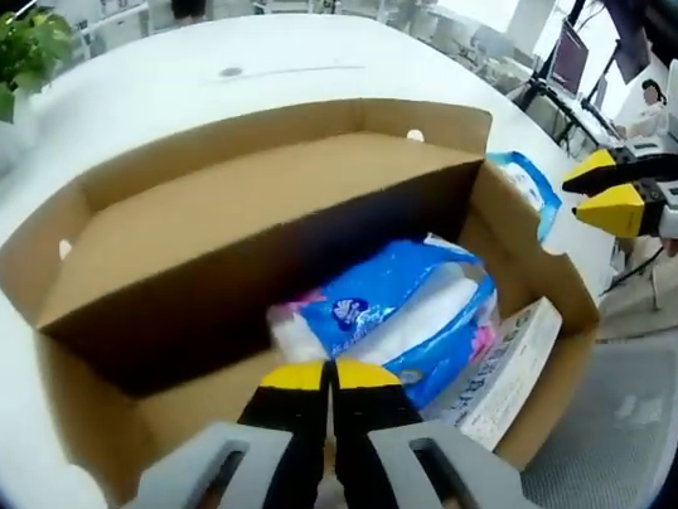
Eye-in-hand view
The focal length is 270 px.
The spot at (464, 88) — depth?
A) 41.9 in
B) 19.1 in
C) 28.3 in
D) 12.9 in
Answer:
B)
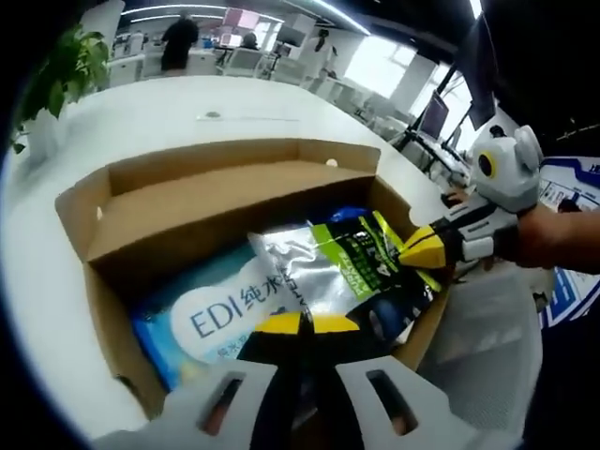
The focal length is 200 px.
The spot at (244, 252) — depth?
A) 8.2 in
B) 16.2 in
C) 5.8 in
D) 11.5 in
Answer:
C)
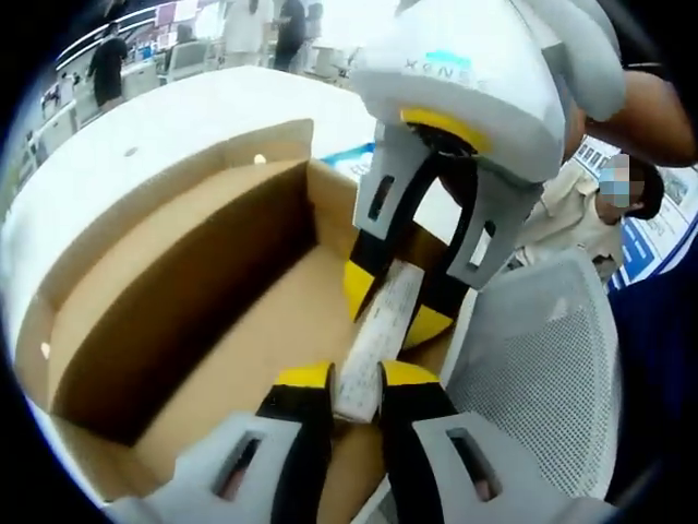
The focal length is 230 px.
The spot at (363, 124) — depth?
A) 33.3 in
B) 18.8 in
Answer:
B)
